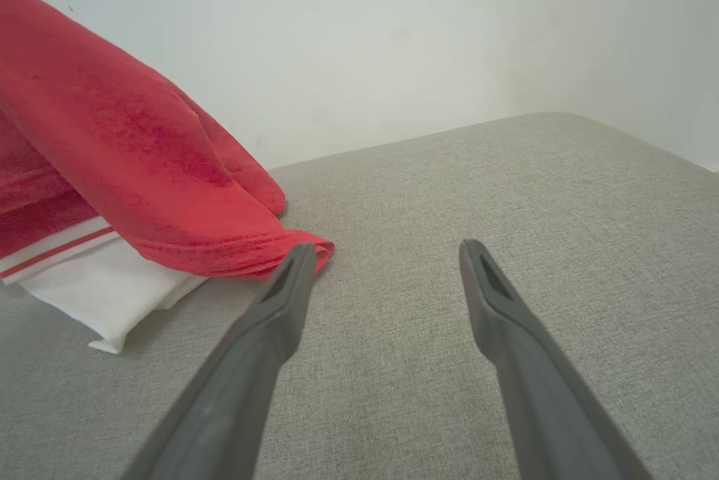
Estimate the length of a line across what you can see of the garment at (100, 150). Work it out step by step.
Physical size ≈ 15.0 cm
Opposite edges: (23, 278), (151, 68)
Size in pixels = √((151 − 23)² + (278 − 68)²) = 246 px
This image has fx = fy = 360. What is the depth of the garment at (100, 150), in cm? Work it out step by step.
Distance = focal length × physical size / size in pixels = 360 × 15.0 / 246 = 22.0 cm
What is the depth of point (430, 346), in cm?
20.5
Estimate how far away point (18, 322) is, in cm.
26.4
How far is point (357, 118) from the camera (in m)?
0.640
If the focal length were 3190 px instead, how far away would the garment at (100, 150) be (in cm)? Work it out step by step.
Distance = focal length × physical size / size in pixels = 3190 × 15.0 / 246 = 194.5 cm
